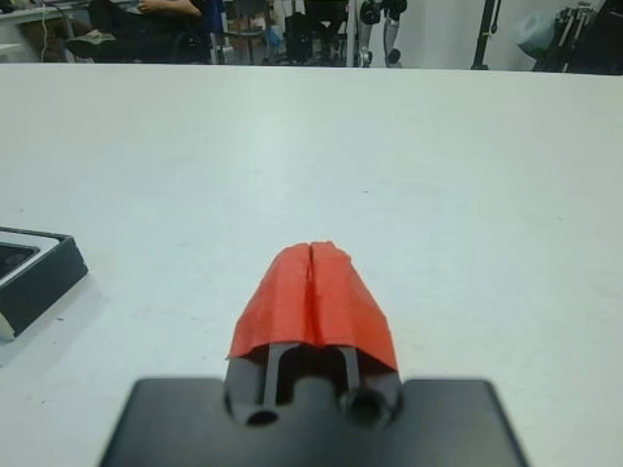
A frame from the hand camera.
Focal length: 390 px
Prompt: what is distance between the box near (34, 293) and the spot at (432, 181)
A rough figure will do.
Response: 10 inches

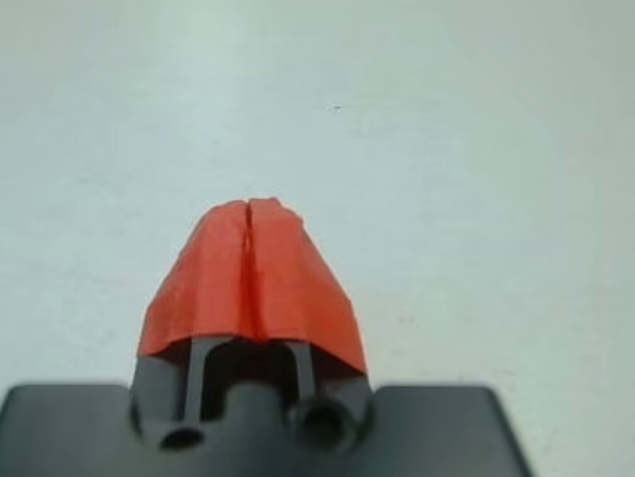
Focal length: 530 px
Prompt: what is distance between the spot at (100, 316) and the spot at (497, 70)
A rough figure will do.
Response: 10 inches

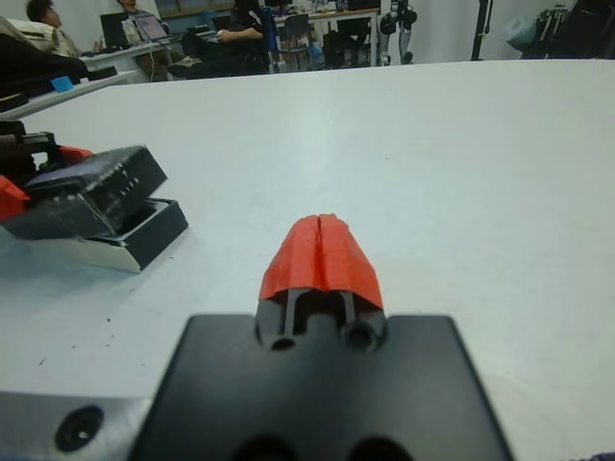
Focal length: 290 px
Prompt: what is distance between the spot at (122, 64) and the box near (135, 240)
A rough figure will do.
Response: 90 inches

